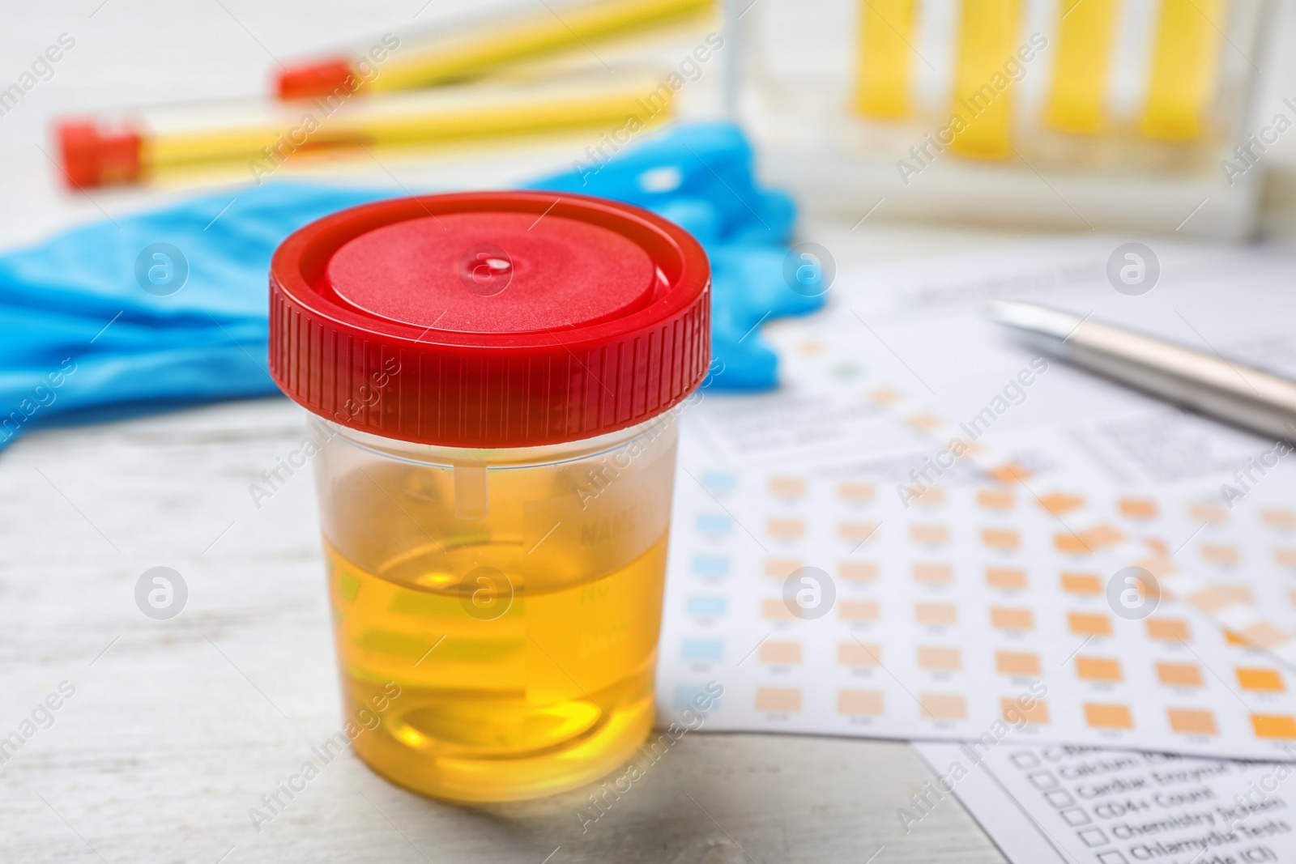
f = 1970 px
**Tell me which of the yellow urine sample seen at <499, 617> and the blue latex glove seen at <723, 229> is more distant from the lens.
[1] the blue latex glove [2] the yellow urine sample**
[1]

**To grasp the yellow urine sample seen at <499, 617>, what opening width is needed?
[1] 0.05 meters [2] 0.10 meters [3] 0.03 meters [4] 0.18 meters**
[1]

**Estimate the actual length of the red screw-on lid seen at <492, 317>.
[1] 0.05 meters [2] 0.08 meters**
[1]

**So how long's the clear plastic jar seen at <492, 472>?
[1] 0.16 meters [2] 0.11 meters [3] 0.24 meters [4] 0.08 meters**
[4]

